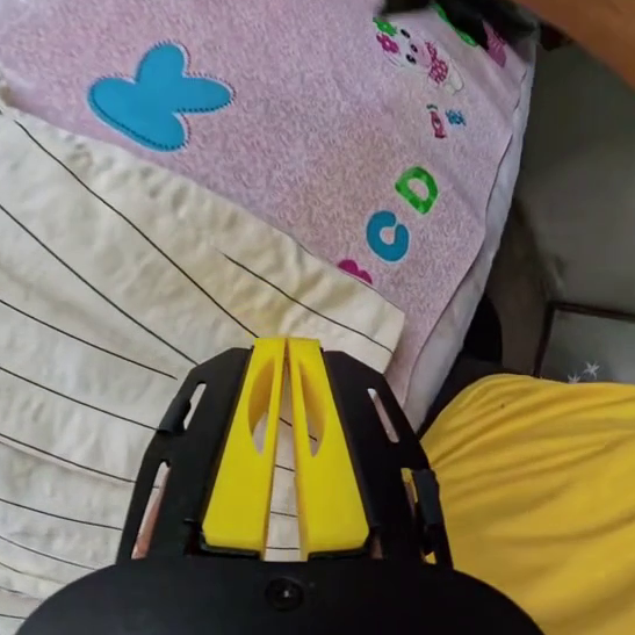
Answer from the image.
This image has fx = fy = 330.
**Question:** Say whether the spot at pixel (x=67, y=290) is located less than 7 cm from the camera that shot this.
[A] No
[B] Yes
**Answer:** [A] No

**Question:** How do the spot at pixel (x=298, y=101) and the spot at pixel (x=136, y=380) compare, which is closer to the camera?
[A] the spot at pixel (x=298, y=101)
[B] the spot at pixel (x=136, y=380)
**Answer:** [B] the spot at pixel (x=136, y=380)

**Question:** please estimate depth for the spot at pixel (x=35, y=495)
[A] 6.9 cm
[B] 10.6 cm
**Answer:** [B] 10.6 cm

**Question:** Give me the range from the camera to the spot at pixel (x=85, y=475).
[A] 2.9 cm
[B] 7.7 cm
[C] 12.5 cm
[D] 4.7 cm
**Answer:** [C] 12.5 cm

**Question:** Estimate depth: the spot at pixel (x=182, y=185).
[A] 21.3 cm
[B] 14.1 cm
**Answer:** [B] 14.1 cm

